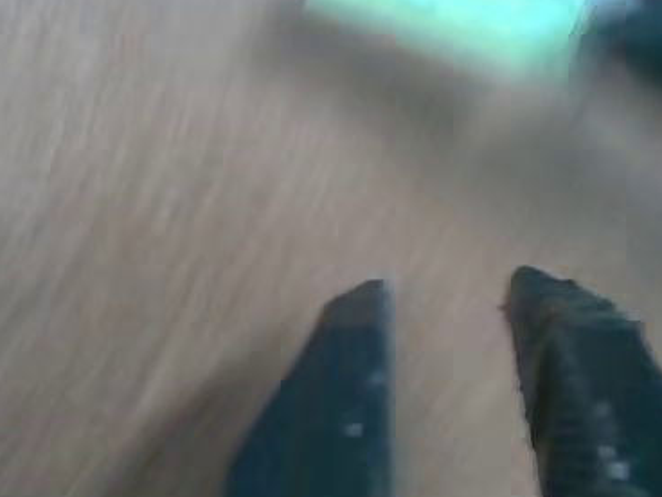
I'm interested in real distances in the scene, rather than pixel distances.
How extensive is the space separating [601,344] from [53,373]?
0.087 m

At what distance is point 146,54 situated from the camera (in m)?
0.184

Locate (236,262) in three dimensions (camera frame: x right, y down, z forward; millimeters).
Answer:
(-20, 3, 158)

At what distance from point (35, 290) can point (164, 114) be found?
0.063 meters

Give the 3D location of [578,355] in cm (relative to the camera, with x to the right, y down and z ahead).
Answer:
(2.6, 1.1, 7.2)

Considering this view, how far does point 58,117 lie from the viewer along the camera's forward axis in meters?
0.155

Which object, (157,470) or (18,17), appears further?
(18,17)

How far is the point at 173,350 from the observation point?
0.134 m

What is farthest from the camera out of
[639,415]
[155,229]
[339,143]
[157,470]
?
[339,143]

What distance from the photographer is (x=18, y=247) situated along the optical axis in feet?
0.429

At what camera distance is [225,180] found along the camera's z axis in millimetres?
173

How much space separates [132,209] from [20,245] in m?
0.025

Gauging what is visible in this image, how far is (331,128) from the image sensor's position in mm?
209

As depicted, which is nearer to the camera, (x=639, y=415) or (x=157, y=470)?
(x=639, y=415)

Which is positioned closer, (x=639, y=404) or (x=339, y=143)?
(x=639, y=404)

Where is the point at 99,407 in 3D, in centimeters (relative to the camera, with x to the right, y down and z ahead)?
(-3.7, 2.6, 12.0)

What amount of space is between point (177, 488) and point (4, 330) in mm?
38

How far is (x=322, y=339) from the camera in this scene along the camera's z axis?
0.262 feet

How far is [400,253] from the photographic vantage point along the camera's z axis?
7.55 inches

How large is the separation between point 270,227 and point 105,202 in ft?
0.127

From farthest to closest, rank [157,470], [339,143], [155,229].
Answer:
[339,143], [155,229], [157,470]

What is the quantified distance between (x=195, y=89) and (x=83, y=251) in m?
0.066

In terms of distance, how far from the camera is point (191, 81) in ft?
0.616
